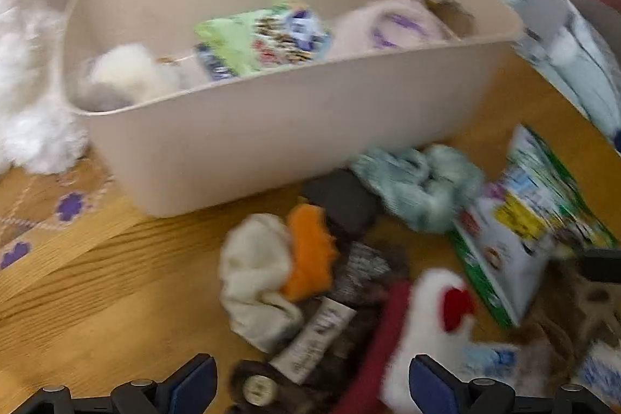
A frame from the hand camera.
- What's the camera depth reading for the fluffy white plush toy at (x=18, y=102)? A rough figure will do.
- Approx. 9 inches
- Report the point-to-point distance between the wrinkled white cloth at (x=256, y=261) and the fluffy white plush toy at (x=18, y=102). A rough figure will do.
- Approx. 9 inches
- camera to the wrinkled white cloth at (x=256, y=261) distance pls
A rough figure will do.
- Approx. 8 inches
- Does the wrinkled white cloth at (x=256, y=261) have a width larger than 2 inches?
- No
